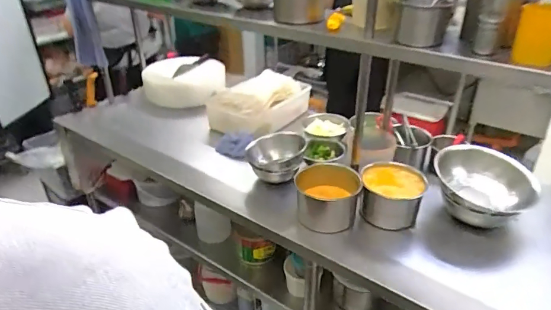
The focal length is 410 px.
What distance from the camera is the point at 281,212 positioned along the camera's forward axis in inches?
47.23

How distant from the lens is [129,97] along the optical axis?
80.07 inches

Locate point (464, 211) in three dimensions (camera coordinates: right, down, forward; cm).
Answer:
(49.6, 14.8, 108.2)

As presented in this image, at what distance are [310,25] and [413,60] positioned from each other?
0.327 metres

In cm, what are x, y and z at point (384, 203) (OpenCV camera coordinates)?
(29.4, 13.2, 111.6)

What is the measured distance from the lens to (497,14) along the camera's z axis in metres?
0.899

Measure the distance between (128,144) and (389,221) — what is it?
3.421 ft

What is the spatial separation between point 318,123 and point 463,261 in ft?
2.374

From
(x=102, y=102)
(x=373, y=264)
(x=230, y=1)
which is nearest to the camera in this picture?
(x=373, y=264)

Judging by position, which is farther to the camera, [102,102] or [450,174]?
[102,102]

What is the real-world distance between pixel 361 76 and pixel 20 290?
120.2 cm

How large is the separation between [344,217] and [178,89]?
1.098 meters

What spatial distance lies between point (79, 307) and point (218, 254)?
4.685ft

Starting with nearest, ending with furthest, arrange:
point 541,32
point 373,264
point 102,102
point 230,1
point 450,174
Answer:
point 541,32 < point 373,264 < point 450,174 < point 230,1 < point 102,102

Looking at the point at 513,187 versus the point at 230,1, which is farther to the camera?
the point at 230,1

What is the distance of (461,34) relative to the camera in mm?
984

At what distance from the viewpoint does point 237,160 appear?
150.1 cm

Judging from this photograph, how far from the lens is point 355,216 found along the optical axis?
1.154 metres

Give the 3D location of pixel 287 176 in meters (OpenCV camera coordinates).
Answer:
(0.036, 0.065, 1.273)

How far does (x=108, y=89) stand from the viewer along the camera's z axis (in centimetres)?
197.2

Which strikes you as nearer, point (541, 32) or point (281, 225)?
point (541, 32)

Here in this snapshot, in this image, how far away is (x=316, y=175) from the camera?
1237 millimetres

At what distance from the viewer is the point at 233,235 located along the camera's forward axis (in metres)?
1.525
